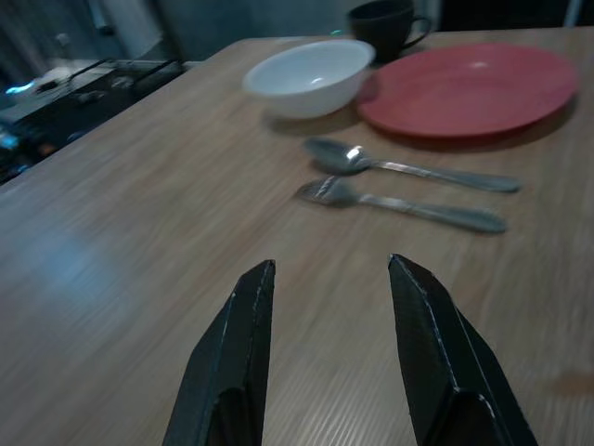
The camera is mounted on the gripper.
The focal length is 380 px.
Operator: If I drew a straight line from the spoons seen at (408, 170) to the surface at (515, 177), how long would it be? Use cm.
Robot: 8.4 centimeters
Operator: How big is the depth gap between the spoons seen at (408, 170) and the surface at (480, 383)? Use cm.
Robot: 27.3 centimeters
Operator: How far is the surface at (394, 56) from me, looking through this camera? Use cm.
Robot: 54.4 centimeters
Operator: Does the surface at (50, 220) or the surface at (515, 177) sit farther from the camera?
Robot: the surface at (50, 220)
